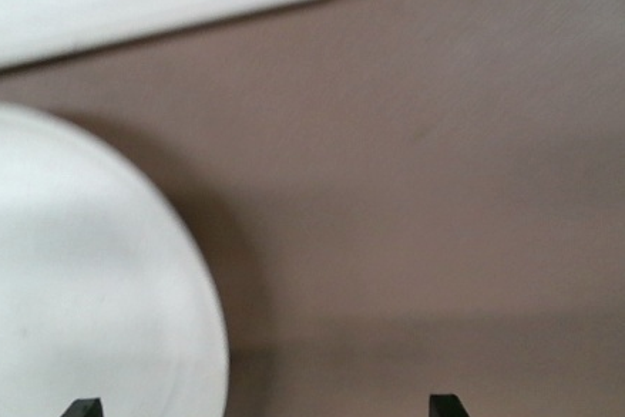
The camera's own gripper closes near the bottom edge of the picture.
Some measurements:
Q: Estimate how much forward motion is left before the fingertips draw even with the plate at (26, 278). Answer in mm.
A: 79
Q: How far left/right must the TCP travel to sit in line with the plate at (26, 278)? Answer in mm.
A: 110 left
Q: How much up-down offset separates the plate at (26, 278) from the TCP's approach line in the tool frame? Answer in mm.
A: 19 up
